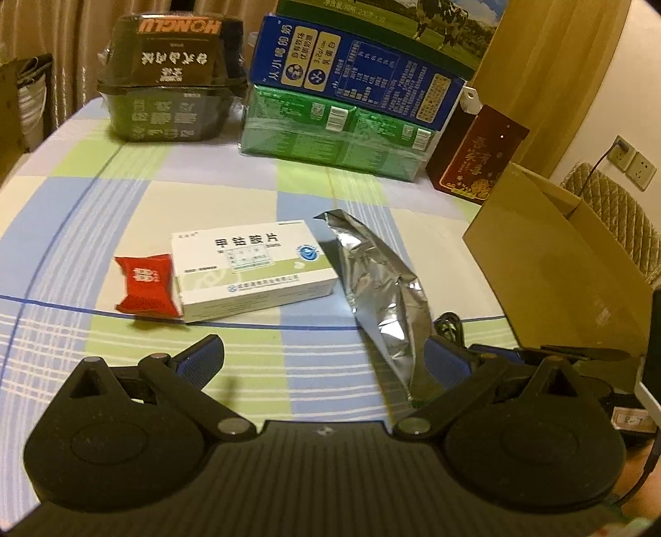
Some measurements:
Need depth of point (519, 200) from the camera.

29.8 centimeters.

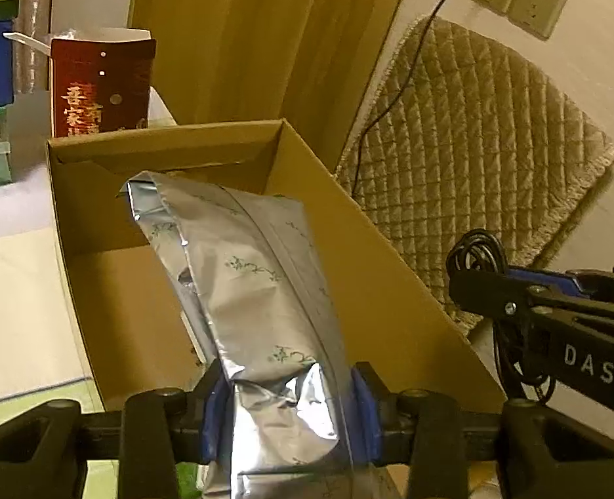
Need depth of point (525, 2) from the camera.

64.4 centimeters.

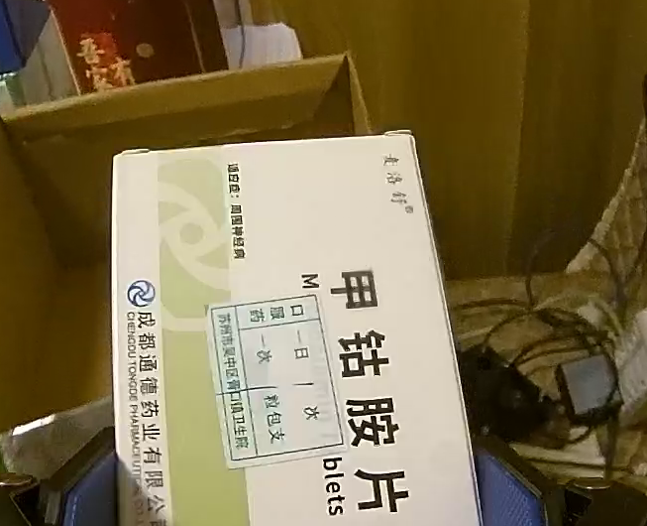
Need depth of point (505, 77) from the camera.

82.7 centimeters.

